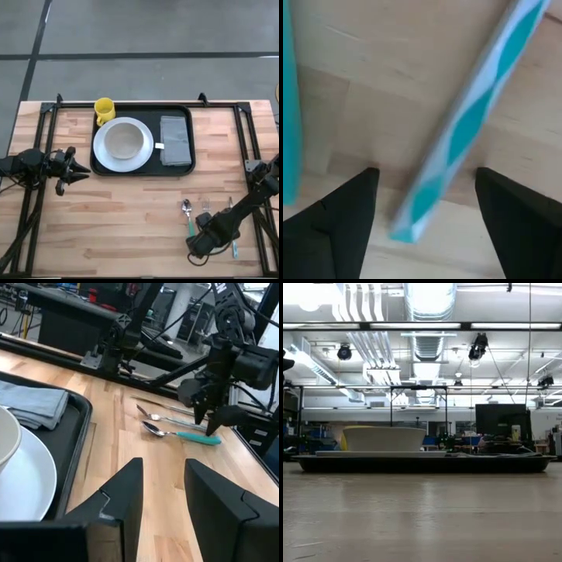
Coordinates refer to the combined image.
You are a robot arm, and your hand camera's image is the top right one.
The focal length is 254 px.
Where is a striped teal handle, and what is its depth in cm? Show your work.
Pixel: (474, 125)
Endpoints: (451, 109), (482, 125)
Size in pixels = sqrt((482 - 451)^2 + (125 - 109)^2) = 35 px
True size: about 1.3 cm
Depth = focal length * true size / size in pixels = 254 * 1.3 / 35 = 9.4 cm
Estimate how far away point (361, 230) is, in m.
0.084
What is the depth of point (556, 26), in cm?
8.4
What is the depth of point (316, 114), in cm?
9.8
